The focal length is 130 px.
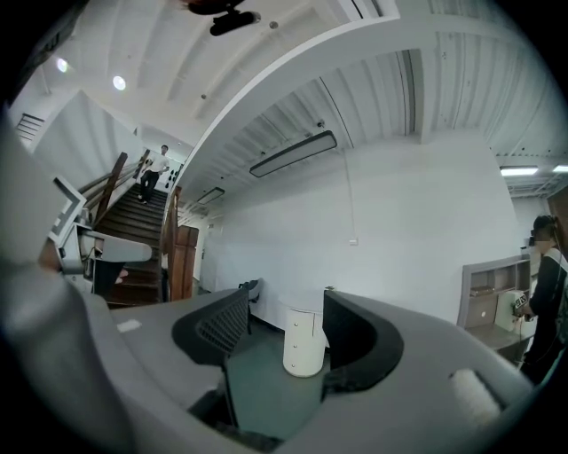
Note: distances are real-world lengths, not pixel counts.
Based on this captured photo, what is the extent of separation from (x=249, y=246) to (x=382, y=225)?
6.663 ft

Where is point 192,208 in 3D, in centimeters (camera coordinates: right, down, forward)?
(-298.5, -52.4, 363.4)

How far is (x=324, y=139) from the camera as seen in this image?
109.5 centimetres

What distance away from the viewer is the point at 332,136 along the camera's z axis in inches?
41.08

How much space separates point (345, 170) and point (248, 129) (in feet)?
4.283

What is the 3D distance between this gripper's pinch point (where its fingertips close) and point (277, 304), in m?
1.914

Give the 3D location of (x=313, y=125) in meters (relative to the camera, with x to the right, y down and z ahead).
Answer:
(0.301, -1.135, 1.279)

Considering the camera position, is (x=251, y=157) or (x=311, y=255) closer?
(x=311, y=255)

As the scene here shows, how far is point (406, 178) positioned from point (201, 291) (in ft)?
15.829

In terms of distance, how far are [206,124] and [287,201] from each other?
4.630 meters

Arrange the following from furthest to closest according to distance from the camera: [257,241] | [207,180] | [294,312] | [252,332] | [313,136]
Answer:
[207,180]
[257,241]
[252,332]
[313,136]
[294,312]

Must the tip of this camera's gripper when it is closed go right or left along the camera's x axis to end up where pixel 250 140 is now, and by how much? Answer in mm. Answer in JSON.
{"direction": "left", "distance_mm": 474}

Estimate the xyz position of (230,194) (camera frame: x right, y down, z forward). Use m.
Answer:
(-1.463, -0.796, 3.213)

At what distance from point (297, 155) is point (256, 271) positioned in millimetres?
1789

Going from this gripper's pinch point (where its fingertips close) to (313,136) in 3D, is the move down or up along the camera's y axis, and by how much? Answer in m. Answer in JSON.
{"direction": "up", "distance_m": 0.907}

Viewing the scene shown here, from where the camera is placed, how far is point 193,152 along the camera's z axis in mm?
1559

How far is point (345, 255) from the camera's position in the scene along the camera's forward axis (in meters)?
1.337

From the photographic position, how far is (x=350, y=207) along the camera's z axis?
1425mm

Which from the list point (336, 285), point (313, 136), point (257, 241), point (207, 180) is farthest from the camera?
point (207, 180)

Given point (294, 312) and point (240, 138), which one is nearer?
point (294, 312)

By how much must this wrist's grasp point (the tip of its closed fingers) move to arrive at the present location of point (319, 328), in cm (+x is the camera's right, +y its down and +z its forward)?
(26.5, 78.1, 79.1)

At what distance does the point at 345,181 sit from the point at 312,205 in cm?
51.8

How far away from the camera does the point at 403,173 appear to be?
1.112 m

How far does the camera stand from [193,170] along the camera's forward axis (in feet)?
5.892

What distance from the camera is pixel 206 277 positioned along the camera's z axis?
3187 millimetres

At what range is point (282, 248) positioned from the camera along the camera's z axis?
1.864m

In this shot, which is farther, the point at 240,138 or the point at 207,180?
the point at 207,180
